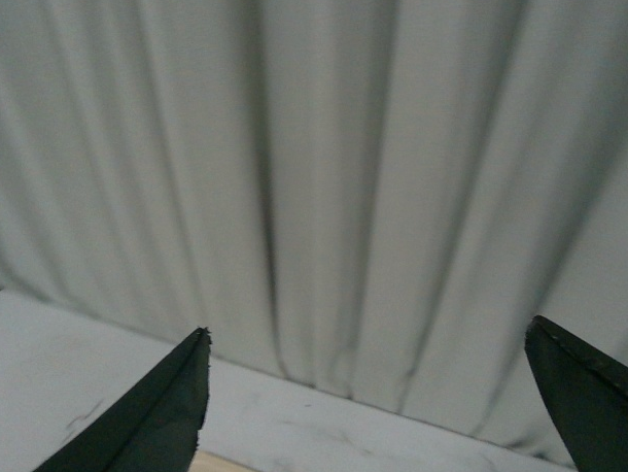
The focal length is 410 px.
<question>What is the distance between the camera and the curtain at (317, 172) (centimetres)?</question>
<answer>Approximately 36.7 centimetres.</answer>
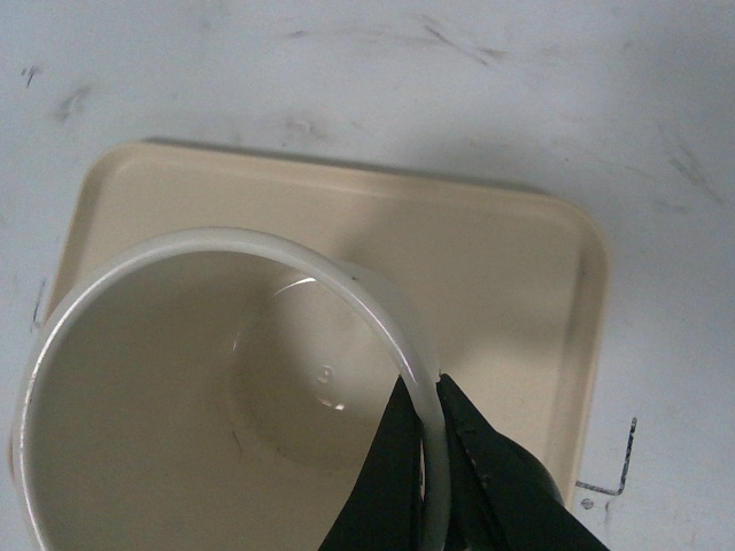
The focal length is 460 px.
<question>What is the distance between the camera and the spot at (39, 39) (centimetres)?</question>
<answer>Approximately 32.7 centimetres.</answer>
